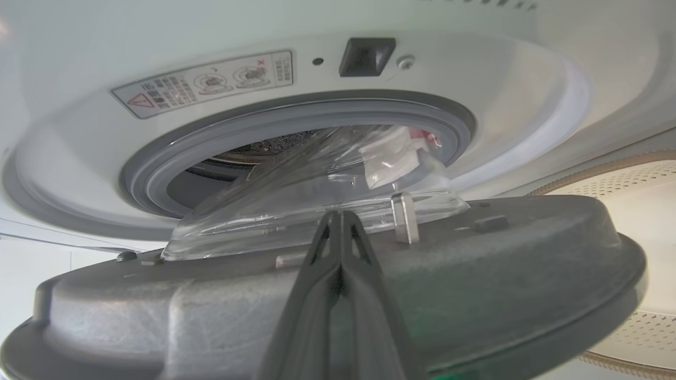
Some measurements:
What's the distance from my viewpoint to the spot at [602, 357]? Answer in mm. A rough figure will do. 352 mm
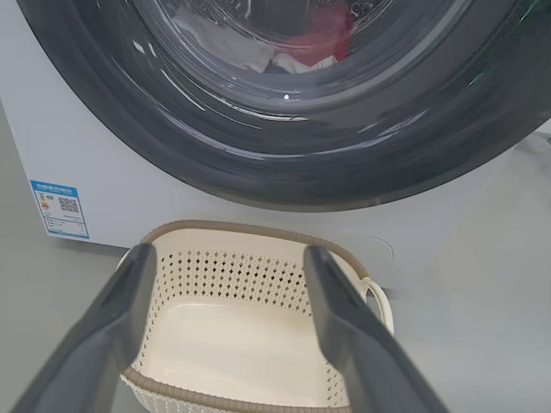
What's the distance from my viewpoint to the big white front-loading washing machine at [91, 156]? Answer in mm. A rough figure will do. 449 mm
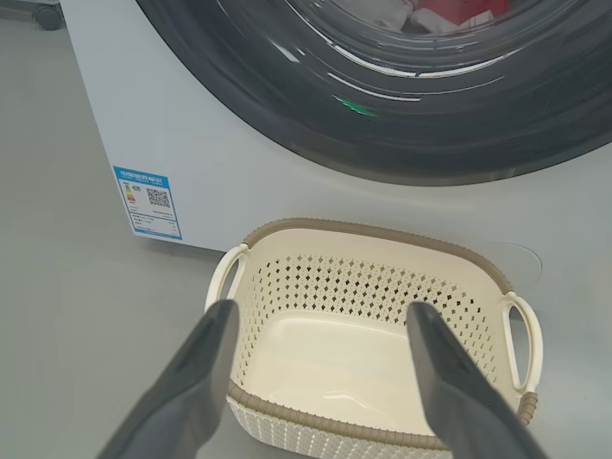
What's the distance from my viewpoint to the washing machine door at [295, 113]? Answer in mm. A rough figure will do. 376 mm
